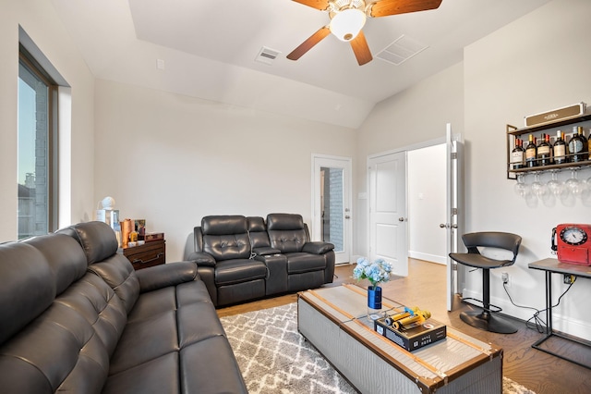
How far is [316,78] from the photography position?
3836 mm

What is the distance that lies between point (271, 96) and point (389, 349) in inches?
149

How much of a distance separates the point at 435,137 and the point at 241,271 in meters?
3.28

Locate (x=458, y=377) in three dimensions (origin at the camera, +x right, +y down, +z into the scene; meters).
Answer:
(0.74, 0.82, 1.16)

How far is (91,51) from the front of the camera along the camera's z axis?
2740 millimetres

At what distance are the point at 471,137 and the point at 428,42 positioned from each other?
123 centimetres

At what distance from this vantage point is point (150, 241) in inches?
119

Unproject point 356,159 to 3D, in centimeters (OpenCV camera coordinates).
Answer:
(126, -77, 524)

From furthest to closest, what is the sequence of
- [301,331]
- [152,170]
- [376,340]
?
1. [152,170]
2. [301,331]
3. [376,340]

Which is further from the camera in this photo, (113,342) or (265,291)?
(265,291)

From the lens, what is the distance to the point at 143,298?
6.75 ft

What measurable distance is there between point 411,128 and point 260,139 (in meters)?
2.46

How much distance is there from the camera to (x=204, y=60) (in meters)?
3.33

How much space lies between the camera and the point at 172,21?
262cm

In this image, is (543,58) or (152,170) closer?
(543,58)

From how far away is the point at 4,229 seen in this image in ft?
4.60

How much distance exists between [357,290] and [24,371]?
2.01m

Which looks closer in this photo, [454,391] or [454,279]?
[454,391]

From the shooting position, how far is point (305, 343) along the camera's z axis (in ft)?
6.89

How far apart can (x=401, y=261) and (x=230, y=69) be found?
3.95 m

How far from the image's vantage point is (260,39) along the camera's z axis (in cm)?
291

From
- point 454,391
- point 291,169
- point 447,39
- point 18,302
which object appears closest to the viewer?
point 18,302

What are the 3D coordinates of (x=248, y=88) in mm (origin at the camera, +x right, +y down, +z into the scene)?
(-709, -1649, 3873)
